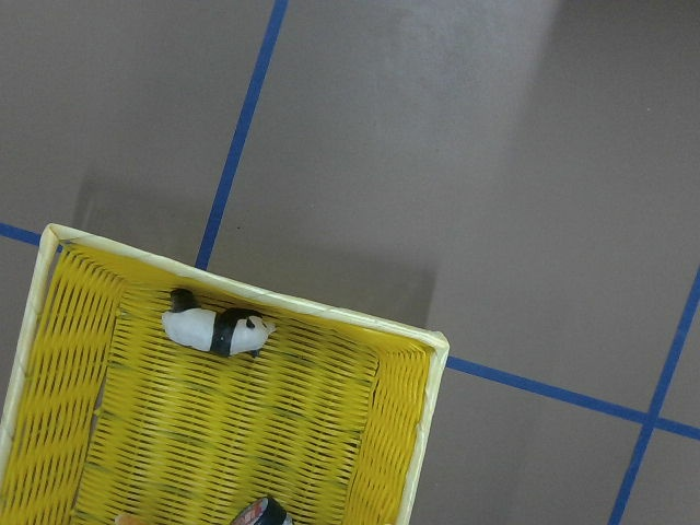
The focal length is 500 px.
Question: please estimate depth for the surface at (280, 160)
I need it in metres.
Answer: 0.413m

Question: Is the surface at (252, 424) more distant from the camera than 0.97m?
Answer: no

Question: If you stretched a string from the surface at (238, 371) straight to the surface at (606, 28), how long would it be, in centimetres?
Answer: 41.3cm

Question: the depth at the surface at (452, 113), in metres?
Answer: 0.414m

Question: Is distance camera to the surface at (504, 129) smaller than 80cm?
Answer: yes

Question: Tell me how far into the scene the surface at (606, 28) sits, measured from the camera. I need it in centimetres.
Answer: 41.3cm

